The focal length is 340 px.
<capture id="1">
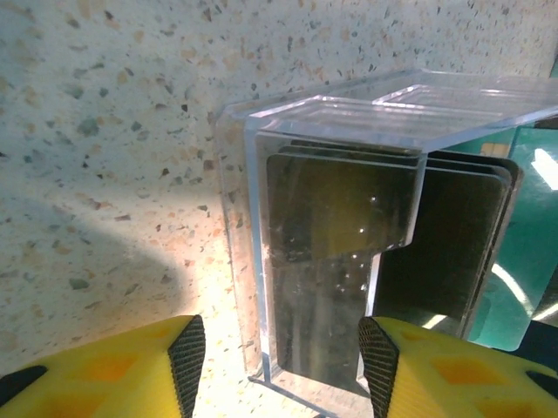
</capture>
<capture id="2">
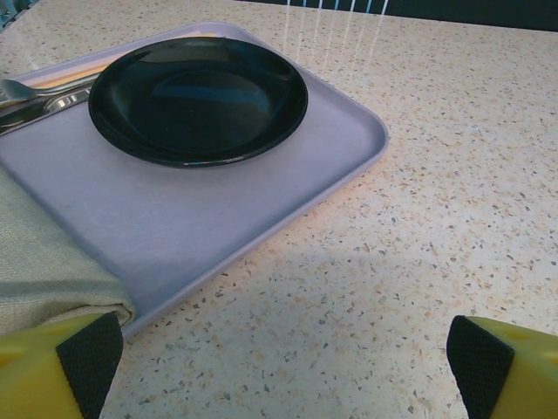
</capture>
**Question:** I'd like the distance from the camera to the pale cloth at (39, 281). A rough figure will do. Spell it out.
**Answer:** One hundred forty-three millimetres

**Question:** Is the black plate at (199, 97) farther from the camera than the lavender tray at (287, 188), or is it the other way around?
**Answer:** The black plate

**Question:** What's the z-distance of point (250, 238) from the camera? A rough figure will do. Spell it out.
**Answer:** One hundred eighty-eight millimetres

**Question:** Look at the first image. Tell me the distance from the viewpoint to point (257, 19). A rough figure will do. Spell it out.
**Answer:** Eighty-two millimetres

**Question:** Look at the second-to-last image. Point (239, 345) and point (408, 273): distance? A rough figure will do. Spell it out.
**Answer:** Sixty-nine millimetres

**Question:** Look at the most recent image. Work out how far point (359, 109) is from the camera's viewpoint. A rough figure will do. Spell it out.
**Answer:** Two hundred sixty millimetres

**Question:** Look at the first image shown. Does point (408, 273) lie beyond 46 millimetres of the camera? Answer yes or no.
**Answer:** Yes

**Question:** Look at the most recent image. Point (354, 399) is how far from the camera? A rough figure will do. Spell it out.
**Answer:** One hundred forty-seven millimetres

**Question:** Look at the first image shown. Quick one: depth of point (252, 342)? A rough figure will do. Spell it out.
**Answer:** One hundred twenty-seven millimetres

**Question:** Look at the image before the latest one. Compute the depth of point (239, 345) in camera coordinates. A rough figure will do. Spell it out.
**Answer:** One hundred twenty-three millimetres

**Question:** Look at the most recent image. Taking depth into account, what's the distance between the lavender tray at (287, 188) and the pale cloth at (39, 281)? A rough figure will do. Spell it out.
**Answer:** One hundred thirty-five millimetres

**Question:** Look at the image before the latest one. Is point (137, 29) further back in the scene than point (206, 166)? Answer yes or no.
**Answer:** No

